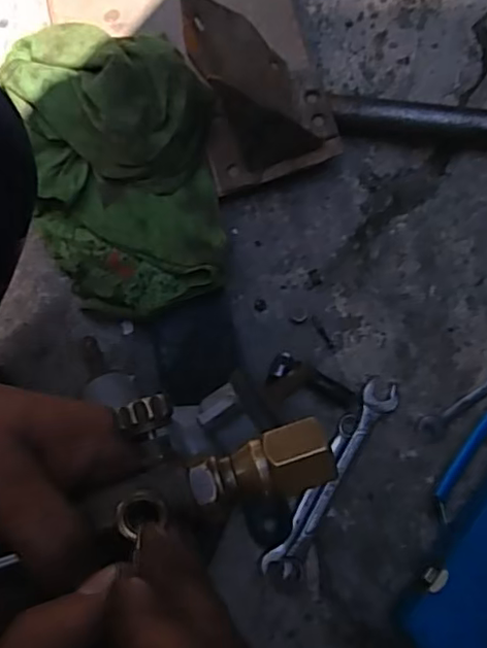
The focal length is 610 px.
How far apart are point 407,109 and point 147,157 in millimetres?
265

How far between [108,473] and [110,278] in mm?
415

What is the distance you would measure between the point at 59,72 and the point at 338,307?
14.36 inches

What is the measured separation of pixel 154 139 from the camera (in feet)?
1.955

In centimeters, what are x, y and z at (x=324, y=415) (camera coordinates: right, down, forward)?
(7.8, 8.9, 58.6)

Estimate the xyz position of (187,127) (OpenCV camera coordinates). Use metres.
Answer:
(-0.053, -0.188, 0.592)

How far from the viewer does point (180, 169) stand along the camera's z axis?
616mm

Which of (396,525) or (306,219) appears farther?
(306,219)

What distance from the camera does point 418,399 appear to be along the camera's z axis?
578 mm

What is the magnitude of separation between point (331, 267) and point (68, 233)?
0.277 m

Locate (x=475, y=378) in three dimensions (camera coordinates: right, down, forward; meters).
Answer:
(0.217, 0.052, 0.566)

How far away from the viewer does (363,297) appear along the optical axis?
617 millimetres

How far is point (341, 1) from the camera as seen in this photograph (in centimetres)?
72.0

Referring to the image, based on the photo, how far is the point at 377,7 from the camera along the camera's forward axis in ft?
2.347

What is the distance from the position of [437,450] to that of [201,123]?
1.250ft

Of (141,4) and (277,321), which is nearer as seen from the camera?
(277,321)

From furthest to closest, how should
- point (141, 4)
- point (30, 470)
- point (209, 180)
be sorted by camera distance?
1. point (141, 4)
2. point (209, 180)
3. point (30, 470)

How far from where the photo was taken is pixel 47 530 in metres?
0.198

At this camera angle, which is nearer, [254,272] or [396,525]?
[396,525]

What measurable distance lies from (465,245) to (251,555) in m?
0.360

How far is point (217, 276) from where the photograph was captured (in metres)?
0.590

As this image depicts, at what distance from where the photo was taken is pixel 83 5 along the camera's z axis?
2.353ft

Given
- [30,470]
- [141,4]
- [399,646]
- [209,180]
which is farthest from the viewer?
[141,4]
